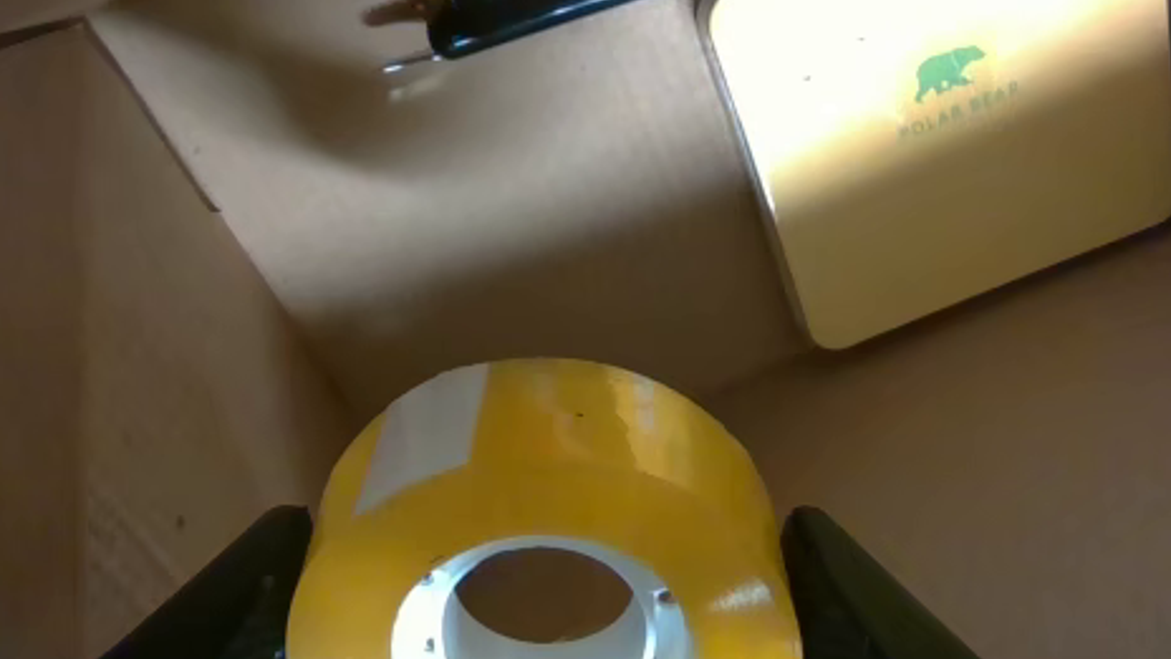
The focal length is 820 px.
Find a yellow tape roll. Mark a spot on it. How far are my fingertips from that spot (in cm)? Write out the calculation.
Where the fingertips would meet: at (530, 553), depth: about 9.5 cm
Yellow tape roll: at (536, 453), depth: about 7.1 cm
Forward = object depth - fingertip depth = 7.1 - 9.5 = -2.4 cm
Right of the fingertips: about 0.1 cm
Down from the fingertips: about -1.7 cm
Total distance = sqrt(forward^2 + right^2 + down^2) = sqrt((-2.4)^2 + 0.1^2 + (-1.7)^2) = 2.9 cm
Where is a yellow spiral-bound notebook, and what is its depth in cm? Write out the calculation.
Location: (945, 56)
Edge pixels: (754, 175), (1167, 10)
Apparent span = sqrt((1167 - 754)^2 + (175 - 10)^2) = 445 px
Physical span: about 8.0 cm
Distance = focal length * physical span / apparent span = 820 * 8.0 / 445 = 14.7 cm
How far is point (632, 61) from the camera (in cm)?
15.7
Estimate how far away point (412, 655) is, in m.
0.08
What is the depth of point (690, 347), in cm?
18.3
